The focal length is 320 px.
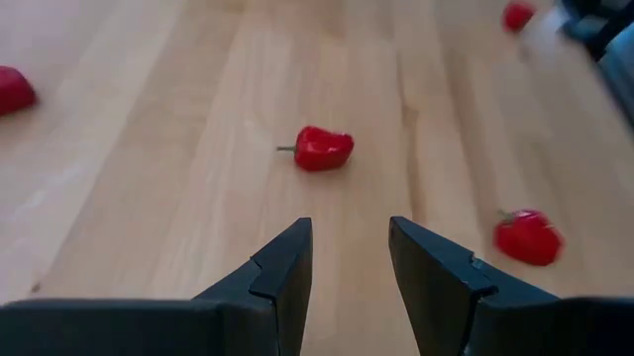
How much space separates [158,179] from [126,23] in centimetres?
14.4

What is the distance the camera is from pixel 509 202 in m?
0.227

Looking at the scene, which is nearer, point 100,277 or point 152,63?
point 100,277

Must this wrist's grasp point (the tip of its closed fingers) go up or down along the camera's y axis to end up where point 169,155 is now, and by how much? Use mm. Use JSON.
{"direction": "up", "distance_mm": 35}

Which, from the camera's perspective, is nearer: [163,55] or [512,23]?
[163,55]

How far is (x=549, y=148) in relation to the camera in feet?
0.869

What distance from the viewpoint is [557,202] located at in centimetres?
23.6

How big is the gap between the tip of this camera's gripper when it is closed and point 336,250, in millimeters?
76

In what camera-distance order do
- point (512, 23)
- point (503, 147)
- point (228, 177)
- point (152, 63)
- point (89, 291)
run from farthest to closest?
point (512, 23), point (503, 147), point (152, 63), point (228, 177), point (89, 291)

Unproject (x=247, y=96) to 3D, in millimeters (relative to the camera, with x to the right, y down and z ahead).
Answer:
(-51, -61, 228)

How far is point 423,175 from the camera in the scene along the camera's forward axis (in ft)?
0.732

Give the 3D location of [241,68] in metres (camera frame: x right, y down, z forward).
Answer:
(-0.059, -0.085, 0.241)

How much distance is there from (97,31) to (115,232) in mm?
163

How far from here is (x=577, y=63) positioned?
0.348 meters

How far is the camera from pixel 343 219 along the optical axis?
0.635ft

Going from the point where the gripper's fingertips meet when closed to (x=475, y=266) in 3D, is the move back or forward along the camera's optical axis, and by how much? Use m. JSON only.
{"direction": "back", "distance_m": 0.039}

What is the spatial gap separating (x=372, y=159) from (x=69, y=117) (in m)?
0.191

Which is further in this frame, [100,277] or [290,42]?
[290,42]

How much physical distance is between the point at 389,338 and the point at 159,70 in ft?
0.741

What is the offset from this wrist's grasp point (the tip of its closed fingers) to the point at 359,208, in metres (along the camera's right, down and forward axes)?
(0.015, -0.003, 0.090)

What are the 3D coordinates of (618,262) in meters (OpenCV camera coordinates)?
(0.206, 0.056, 0.218)

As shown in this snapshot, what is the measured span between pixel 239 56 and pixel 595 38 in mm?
406

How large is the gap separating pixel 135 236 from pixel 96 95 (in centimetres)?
10.4

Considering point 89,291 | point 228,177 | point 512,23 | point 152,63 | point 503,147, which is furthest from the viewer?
point 512,23

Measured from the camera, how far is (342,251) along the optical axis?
0.183 m

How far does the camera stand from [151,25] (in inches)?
9.68

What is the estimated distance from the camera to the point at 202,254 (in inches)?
6.56
